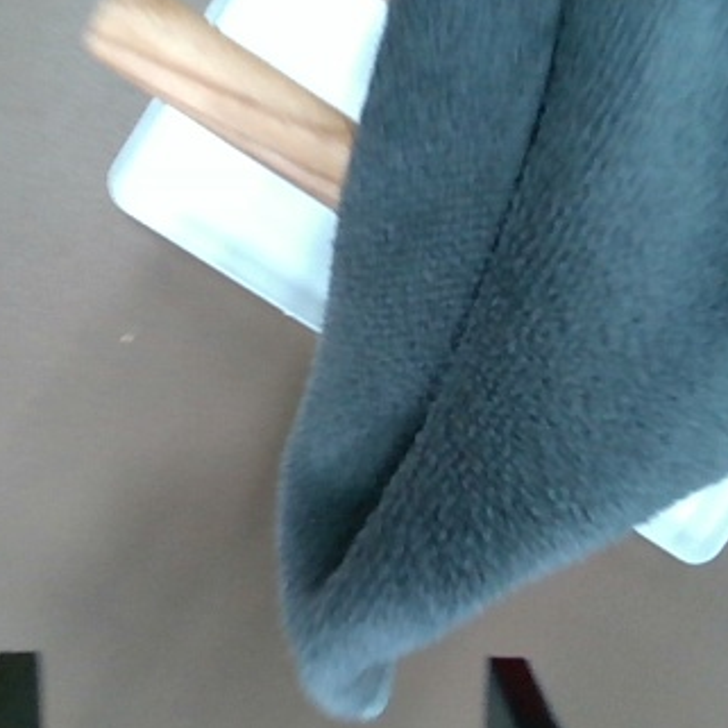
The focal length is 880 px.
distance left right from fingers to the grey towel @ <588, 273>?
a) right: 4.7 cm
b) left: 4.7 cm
a
